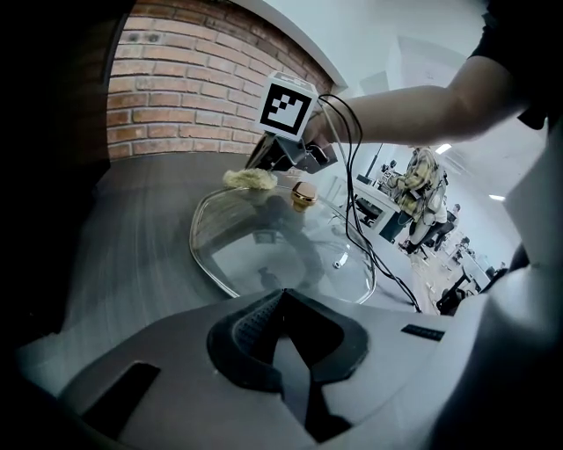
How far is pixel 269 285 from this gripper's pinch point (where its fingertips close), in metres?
0.030

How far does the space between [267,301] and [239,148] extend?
71.9 cm

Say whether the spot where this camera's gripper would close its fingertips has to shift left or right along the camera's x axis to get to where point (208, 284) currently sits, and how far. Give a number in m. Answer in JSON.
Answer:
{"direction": "left", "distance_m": 0.078}

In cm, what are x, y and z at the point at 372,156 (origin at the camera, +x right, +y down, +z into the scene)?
(144.1, -106.4, 174.8)

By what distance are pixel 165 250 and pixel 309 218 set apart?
240 mm

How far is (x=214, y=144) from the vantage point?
51.5 centimetres

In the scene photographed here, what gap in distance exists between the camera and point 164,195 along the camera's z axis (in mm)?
195

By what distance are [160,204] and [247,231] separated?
0.160 meters

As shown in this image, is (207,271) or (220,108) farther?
(220,108)

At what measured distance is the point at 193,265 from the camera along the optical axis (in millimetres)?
121

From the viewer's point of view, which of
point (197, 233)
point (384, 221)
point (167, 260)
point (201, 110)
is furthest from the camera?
point (384, 221)

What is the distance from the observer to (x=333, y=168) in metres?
1.028

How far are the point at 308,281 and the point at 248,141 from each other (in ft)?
2.364

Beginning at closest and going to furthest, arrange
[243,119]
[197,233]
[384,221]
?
1. [197,233]
2. [243,119]
3. [384,221]

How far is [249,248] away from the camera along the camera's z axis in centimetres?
16.1

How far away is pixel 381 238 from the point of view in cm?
29.3

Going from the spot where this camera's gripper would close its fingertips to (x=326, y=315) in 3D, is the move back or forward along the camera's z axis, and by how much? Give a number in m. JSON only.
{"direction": "back", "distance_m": 0.043}

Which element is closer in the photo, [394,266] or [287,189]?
[394,266]

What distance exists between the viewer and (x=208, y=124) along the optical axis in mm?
444

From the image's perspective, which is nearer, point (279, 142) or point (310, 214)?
point (279, 142)

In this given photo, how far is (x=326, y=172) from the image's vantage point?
1003mm

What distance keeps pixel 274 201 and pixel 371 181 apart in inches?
61.48

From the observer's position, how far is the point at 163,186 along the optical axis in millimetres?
215

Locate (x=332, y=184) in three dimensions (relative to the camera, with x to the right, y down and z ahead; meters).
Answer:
(0.460, -0.348, 1.134)

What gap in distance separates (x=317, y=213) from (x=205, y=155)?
1.640ft

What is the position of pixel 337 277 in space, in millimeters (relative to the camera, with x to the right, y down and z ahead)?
(73, 72, 160)

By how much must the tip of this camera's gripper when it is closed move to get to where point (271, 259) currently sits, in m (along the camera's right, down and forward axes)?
(-0.021, -0.008, 0.047)
